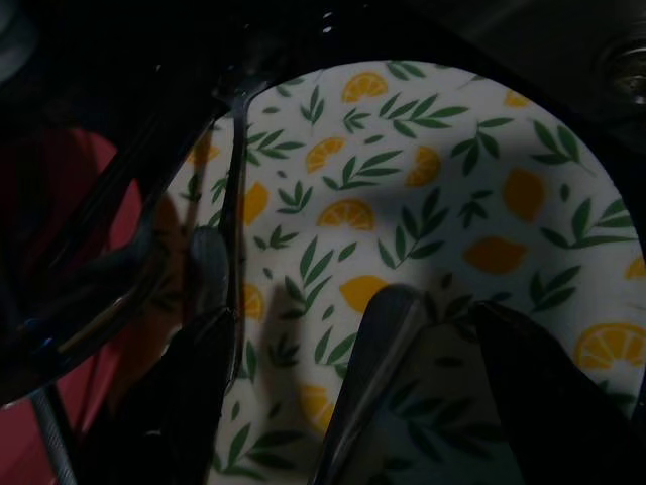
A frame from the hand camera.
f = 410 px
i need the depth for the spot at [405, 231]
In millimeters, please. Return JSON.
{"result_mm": 152}
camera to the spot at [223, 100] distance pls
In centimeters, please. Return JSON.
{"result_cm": 21}
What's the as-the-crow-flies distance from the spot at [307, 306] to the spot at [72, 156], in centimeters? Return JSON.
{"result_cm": 15}
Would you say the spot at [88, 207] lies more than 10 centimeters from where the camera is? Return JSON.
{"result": true}
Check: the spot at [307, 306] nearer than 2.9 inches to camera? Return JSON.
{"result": false}
